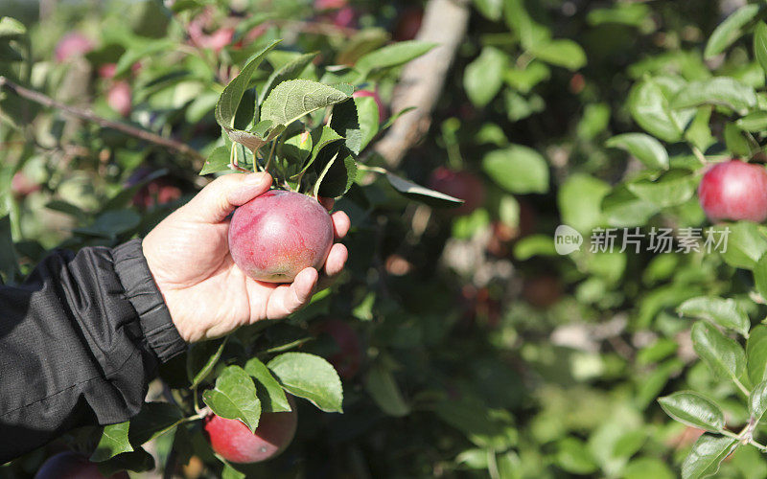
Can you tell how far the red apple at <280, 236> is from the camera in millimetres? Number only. 637
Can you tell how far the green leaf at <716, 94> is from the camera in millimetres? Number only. 770
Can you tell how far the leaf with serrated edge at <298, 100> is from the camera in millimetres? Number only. 634
